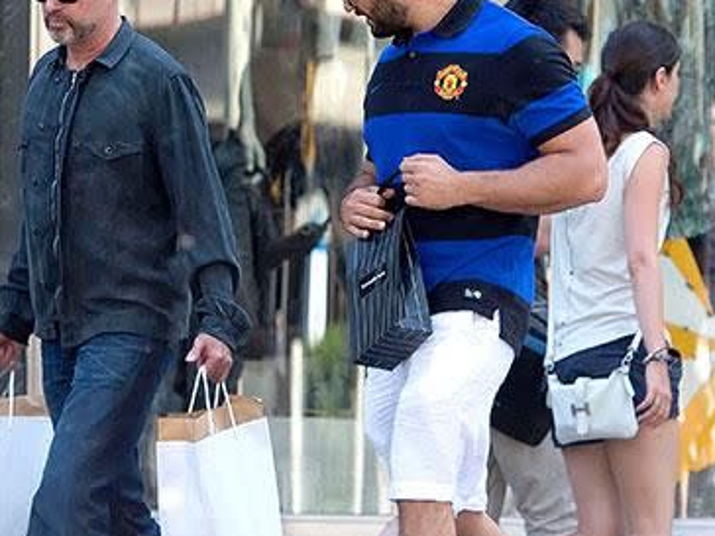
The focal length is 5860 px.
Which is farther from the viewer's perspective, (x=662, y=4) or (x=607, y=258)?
(x=662, y=4)

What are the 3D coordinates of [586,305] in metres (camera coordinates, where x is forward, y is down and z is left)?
(14.36, 0.09, -0.56)

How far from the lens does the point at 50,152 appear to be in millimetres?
13370

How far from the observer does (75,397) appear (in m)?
13.1

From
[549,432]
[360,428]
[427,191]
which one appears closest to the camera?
[427,191]

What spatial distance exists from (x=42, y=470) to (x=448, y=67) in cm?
155

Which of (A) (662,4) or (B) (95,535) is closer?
(B) (95,535)

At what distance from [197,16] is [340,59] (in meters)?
0.53

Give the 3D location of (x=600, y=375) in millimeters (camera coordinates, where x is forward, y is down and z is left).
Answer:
(14099, 260, -584)

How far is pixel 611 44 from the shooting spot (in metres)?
14.6

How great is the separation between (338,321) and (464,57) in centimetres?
522

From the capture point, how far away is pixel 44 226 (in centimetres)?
1338

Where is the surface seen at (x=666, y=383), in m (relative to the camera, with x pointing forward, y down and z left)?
(14.01, 0.28, -0.74)

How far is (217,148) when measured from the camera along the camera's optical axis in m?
17.5

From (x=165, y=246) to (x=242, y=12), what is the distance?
167 inches

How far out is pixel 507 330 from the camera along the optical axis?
12.7 metres

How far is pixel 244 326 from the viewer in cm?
1319

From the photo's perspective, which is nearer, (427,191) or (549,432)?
(427,191)

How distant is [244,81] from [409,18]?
192 inches

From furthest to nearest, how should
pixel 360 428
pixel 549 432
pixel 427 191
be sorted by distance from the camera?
pixel 360 428 > pixel 549 432 > pixel 427 191

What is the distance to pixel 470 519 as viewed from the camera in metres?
12.7

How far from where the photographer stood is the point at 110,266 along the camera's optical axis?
43.5 ft

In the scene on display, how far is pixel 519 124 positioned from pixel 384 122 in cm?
38
